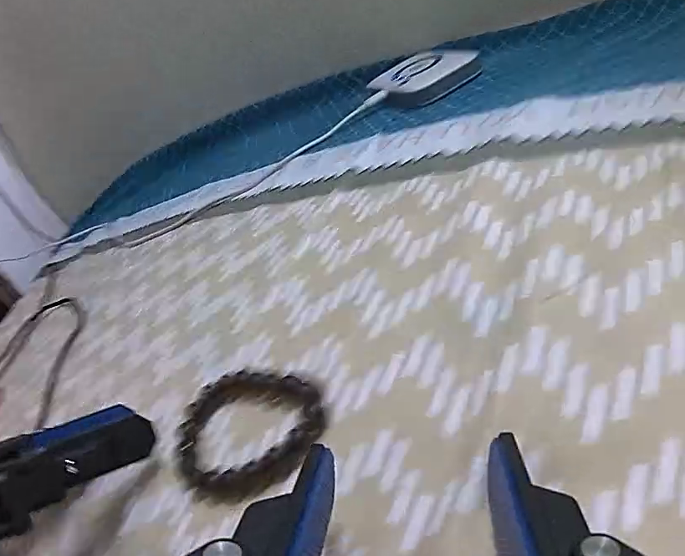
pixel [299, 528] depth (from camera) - 8.7 cm
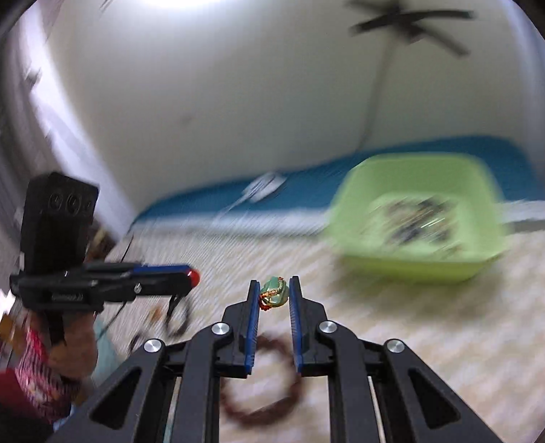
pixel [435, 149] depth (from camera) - 29.0 cm
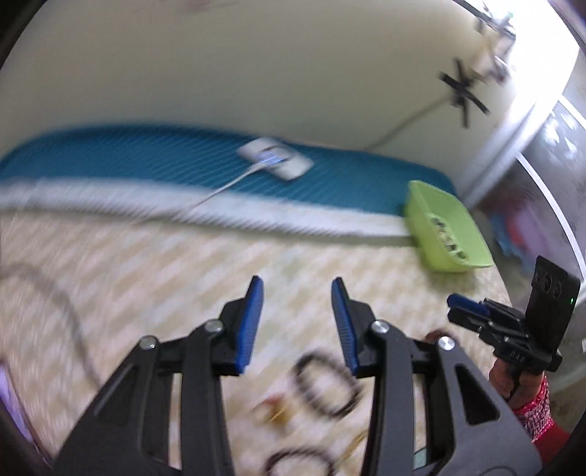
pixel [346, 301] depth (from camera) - 9.3 cm
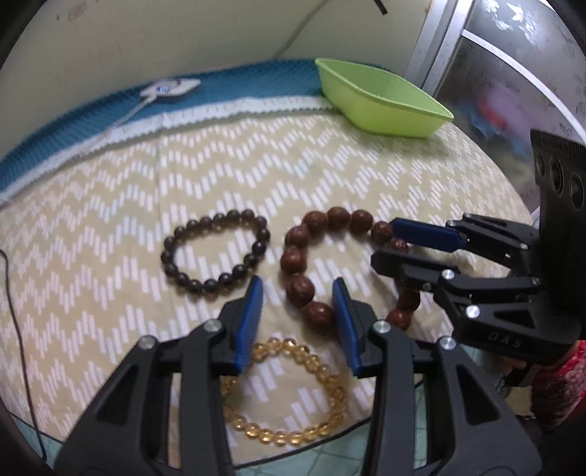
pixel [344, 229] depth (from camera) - 15.4 cm
